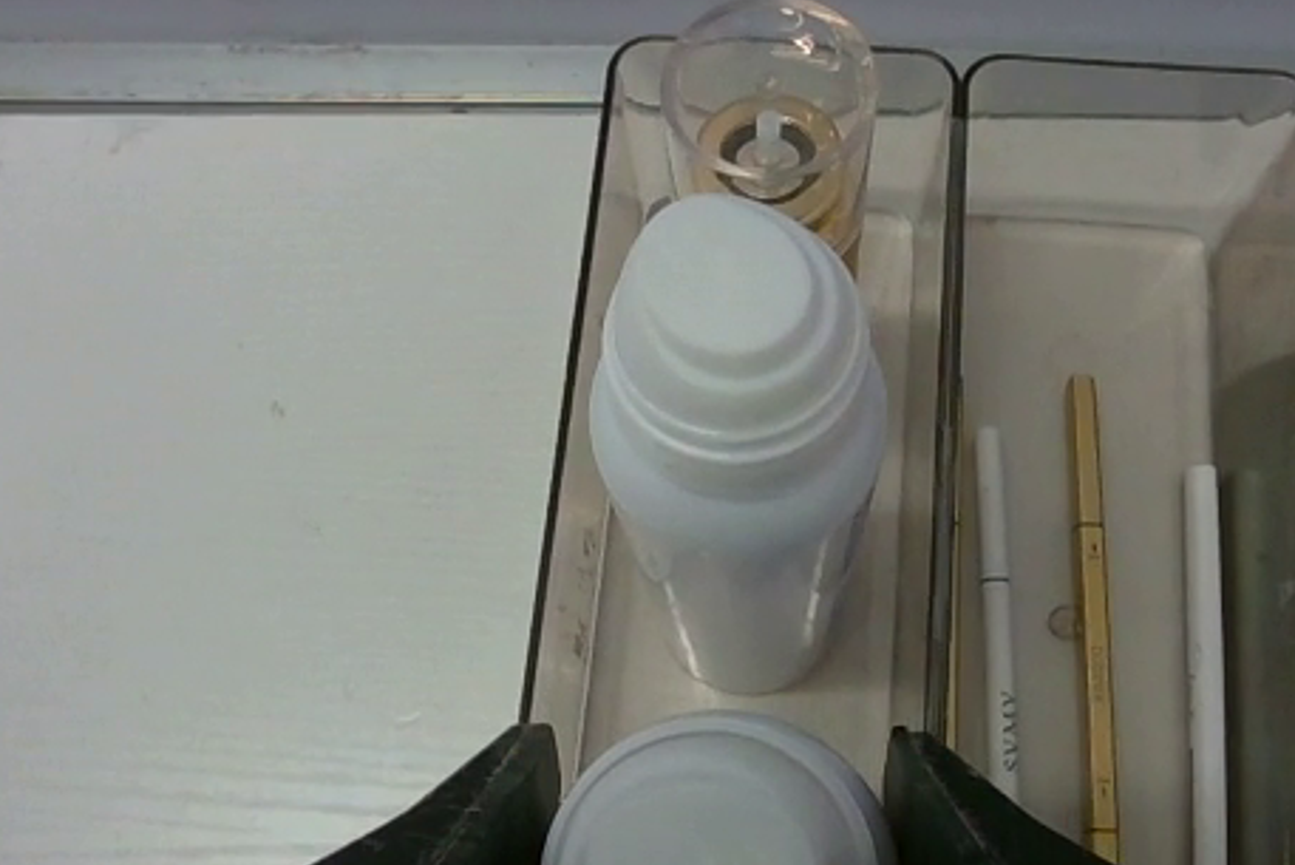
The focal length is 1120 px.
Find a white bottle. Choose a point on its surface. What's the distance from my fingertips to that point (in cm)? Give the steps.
Where the fingertips would meet: pixel (718, 753), depth ≈ 14.9 cm
White bottle: pixel (738, 401), depth ≈ 13.3 cm
Forward = object depth − fingertip depth = 13.3 − 14.9 = -1.6 cm
Right of the fingertips ≈ 0.2 cm
Down from the fingertips ≈ -4.4 cm
Straight-line distance = √(forward² + right² + down²) = √((-1.6)² + 0.2² + (-4.4)²) = 4.7 cm
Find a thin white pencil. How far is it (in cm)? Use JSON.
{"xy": [1202, 480], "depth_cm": 28.1}
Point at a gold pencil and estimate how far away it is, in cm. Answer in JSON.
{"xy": [1083, 401], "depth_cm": 28.7}
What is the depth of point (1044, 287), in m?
0.30
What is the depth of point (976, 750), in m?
0.27
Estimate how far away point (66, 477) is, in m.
0.29
